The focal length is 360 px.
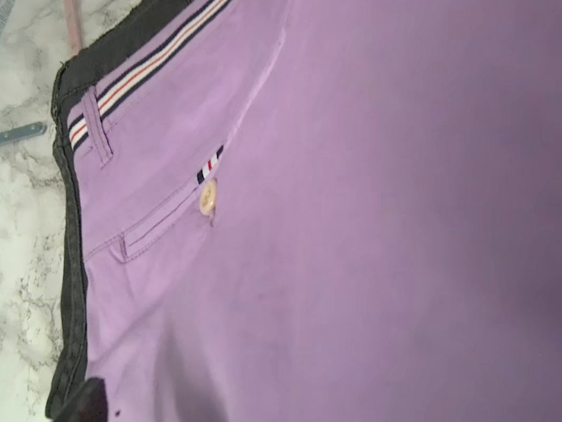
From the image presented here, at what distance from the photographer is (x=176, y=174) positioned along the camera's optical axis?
0.543 ft

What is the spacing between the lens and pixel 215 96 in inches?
6.23

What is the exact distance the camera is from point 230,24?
15.4 centimetres

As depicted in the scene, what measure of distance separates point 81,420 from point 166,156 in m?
0.116

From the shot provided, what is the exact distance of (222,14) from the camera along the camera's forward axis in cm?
15.5

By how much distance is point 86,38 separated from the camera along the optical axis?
35.3 cm

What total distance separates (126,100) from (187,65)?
3.5cm

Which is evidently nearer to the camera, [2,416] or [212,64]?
[212,64]

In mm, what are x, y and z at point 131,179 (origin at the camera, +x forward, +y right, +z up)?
(168, -76, 15)

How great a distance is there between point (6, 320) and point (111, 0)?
0.314 metres

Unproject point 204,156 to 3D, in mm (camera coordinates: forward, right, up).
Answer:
(161, -36, 24)

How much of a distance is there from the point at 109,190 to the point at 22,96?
12.66 inches

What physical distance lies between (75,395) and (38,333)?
0.238m

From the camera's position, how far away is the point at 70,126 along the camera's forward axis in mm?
174

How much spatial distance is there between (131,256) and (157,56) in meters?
0.093

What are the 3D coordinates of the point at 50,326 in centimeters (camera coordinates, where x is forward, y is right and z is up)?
(25.3, -18.0, -8.4)

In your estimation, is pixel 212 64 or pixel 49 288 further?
pixel 49 288

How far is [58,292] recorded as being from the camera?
0.853ft

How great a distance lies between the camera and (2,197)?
1.078 feet

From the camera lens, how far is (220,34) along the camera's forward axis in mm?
157
